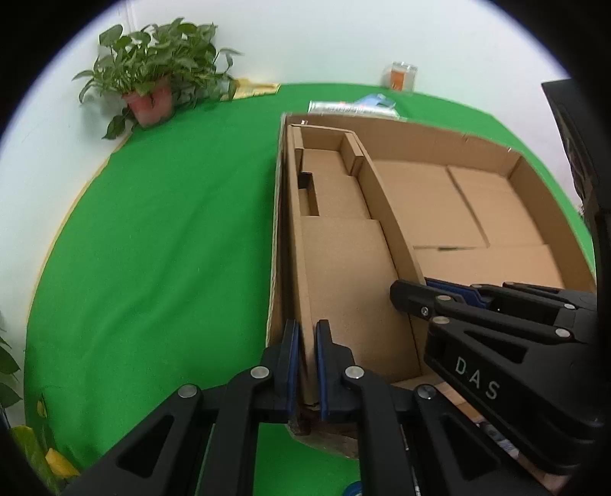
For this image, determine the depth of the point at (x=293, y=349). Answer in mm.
From where the picture was taken, the point at (x=293, y=349) is about 98 mm away.
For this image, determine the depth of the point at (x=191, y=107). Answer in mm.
From where the picture was taken, the point at (x=191, y=107) is about 536 mm away.
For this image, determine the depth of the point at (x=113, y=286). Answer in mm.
From where the picture was taken, the point at (x=113, y=286) is about 250 mm away.
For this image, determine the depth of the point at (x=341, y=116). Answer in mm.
From where the picture was taken, the point at (x=341, y=116) is about 260 mm away.
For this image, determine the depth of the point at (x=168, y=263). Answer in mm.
From where the picture was taken, the point at (x=168, y=263) is about 262 mm away.
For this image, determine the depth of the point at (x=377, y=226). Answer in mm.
From where the picture was taken, the point at (x=377, y=226) is about 201 mm away.
